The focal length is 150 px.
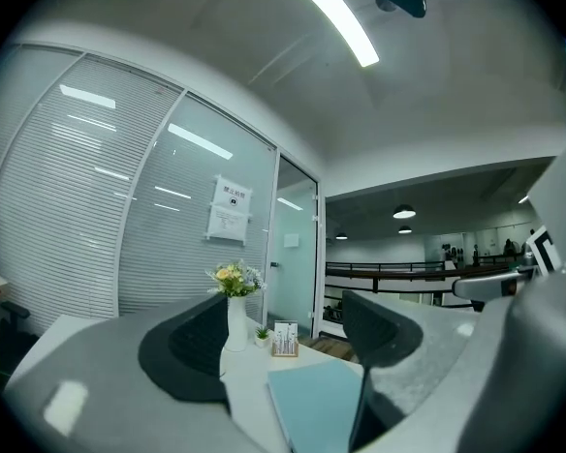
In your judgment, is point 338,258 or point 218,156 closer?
point 218,156

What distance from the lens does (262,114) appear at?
4.536ft

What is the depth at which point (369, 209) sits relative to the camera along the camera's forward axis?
15.361 feet

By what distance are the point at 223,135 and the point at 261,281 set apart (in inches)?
46.87

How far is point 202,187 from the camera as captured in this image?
936 millimetres

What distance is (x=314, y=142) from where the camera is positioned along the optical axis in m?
2.137

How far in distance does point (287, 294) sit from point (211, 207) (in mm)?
1712

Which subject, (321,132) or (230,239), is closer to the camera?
(230,239)

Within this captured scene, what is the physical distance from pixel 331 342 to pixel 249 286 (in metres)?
1.806

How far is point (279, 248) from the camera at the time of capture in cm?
237.1

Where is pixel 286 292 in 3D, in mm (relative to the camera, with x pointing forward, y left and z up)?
(2117, -50, -1008)

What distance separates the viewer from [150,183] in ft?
2.272

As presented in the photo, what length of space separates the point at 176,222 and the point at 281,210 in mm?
1794

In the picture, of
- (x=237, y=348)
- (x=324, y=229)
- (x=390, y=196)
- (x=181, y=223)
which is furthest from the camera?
(x=390, y=196)

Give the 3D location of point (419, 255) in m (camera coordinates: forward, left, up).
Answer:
(4.066, -4.857, -1.064)

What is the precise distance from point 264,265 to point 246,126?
1328mm

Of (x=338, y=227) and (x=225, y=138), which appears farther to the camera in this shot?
(x=338, y=227)

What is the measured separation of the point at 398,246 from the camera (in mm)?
4541

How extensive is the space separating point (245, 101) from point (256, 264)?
1656mm

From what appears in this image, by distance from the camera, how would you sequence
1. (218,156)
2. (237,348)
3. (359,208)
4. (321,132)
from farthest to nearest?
1. (359,208)
2. (321,132)
3. (218,156)
4. (237,348)

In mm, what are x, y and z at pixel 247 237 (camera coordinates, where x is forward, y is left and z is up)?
(1181, 290, -92)

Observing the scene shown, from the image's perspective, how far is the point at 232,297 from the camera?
50.5 cm

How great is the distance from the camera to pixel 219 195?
1.021 metres
